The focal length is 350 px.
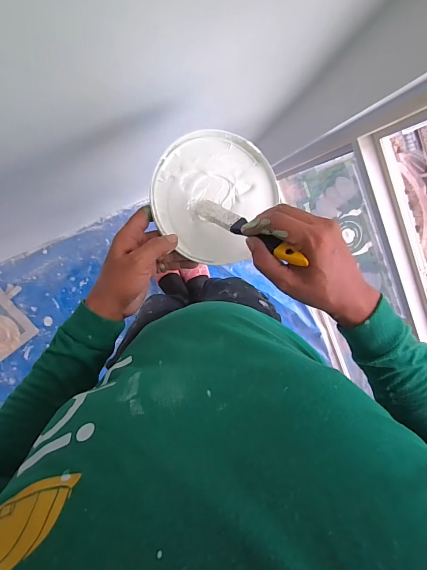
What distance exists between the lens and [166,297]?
97.7 centimetres

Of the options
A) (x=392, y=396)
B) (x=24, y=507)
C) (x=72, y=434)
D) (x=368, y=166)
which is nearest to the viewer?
(x=24, y=507)

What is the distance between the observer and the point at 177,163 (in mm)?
443

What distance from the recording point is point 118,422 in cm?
23.8

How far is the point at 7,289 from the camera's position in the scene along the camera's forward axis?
1.64 m

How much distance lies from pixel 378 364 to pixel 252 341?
147 mm

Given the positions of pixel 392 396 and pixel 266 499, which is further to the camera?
pixel 392 396

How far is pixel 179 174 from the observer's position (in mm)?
444

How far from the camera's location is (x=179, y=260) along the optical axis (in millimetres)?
458

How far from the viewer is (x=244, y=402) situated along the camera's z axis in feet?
0.81

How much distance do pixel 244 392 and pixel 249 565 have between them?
0.10 m

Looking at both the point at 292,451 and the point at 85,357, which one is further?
the point at 85,357

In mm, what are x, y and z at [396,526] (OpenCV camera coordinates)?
(93, 123, 177)

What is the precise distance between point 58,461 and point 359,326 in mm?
295

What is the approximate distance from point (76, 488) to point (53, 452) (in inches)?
1.54

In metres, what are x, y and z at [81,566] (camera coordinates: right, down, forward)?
(-0.065, 0.139, 0.173)

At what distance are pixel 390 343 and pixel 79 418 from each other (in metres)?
0.30

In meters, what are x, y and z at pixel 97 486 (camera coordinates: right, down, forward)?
(-0.068, 0.117, 0.202)

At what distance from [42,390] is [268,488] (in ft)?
0.97

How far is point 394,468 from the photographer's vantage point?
20.4 centimetres

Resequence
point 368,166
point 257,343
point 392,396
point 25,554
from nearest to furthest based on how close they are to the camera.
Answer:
point 25,554
point 257,343
point 392,396
point 368,166

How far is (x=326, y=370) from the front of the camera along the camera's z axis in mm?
281

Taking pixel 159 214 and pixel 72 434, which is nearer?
pixel 72 434
